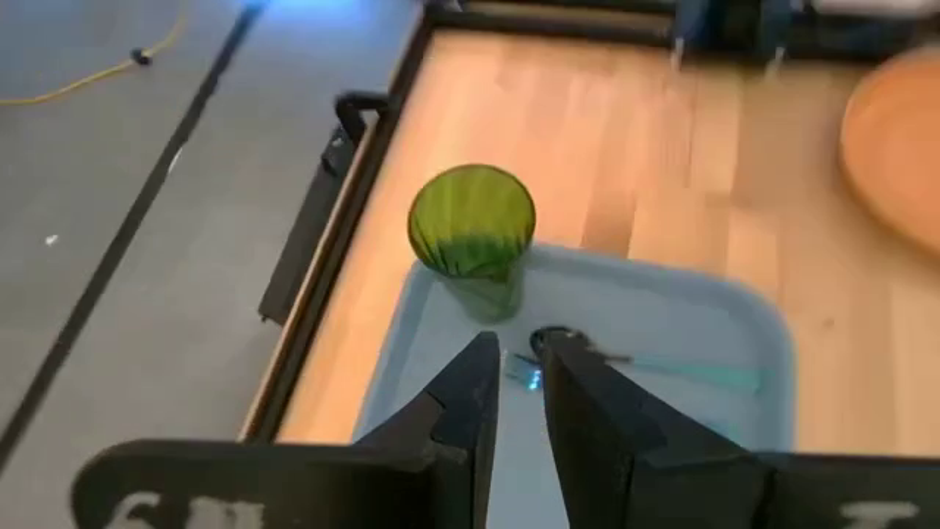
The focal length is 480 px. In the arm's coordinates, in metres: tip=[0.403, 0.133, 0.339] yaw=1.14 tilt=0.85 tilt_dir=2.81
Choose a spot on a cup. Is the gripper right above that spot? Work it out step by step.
Cup: at (472, 215)
Spot straight below the gripper: (533, 480)
Gap right in the image ≈ -0.038 m
Gap up in the image ≈ 0.187 m
Image right, in the arm's axes = (cos(yaw), sin(yaw)) = (cos(1.14), sin(1.14)) = (0.418, 0.909)
Image up, in the arm's axes = (-sin(yaw), cos(yaw)) = (-0.909, 0.418)
Move = gap right * image right + gap up * image up = -0.038 * (0.418, 0.909) + 0.187 * (-0.909, 0.418) = (-0.186, 0.044) m
Goal = tip + move = (0.403, 0.133) + (-0.186, 0.044) = (0.217, 0.177) m
Distance to move = sqrt((-0.186)^2 + 0.044^2) = 0.191 m
Lined up (within 0.02 m)? 0.191 >= 0.02, so no
